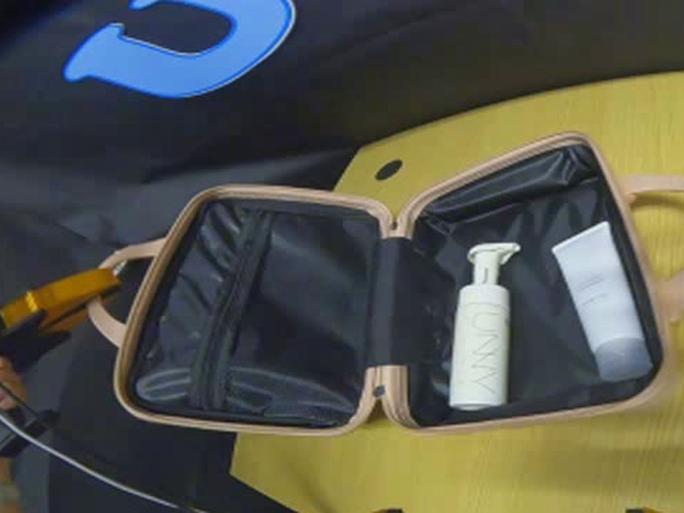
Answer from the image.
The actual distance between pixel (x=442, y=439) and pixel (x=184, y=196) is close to 60.8 centimetres.
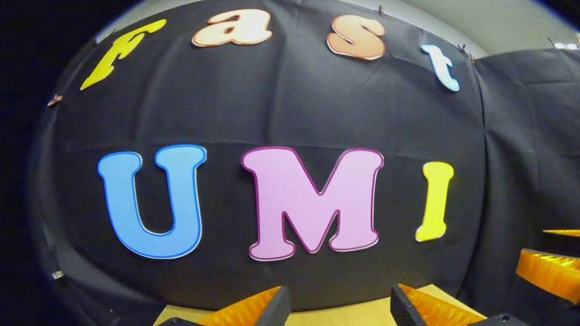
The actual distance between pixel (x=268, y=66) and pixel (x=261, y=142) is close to 24.1 centimetres.
